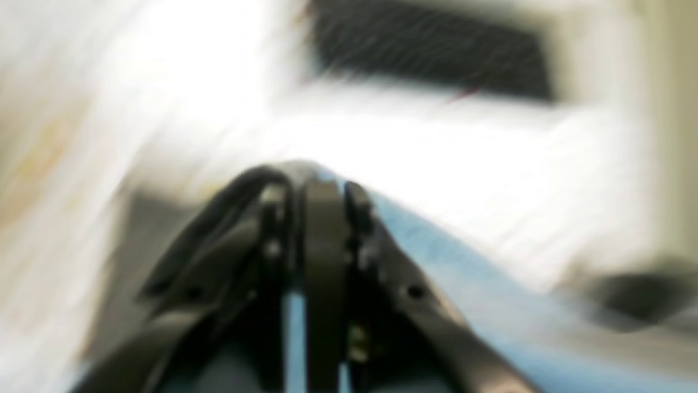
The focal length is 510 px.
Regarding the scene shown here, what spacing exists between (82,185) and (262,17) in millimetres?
213

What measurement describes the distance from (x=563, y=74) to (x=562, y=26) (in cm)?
7.8

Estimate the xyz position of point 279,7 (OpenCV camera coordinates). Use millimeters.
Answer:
(-61, -162, 449)

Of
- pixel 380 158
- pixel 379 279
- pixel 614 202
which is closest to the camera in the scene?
pixel 379 279

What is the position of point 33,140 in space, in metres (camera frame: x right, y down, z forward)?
(-0.196, -0.035, 0.303)

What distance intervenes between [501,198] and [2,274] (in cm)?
43.5

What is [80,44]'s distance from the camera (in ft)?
1.11

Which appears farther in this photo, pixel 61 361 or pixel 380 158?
pixel 380 158

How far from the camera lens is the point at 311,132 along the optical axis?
1.410ft

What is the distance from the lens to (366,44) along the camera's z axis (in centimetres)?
49.5

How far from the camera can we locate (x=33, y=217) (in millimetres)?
290

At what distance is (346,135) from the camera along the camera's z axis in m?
0.45

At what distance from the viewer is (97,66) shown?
341 millimetres

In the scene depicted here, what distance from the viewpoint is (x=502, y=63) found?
0.59 meters

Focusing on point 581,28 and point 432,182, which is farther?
point 581,28

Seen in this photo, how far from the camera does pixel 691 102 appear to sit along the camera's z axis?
746 millimetres

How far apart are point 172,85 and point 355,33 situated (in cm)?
19.4

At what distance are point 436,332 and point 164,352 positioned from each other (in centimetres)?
4.0

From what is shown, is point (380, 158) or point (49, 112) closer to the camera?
point (49, 112)

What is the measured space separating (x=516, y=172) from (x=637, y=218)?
0.645 ft

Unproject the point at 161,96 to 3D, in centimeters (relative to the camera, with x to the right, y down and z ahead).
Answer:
(-13.5, -7.1, 36.1)

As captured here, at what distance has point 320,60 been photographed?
0.46m

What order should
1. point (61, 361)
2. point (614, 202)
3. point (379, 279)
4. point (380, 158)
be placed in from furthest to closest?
point (614, 202)
point (380, 158)
point (61, 361)
point (379, 279)
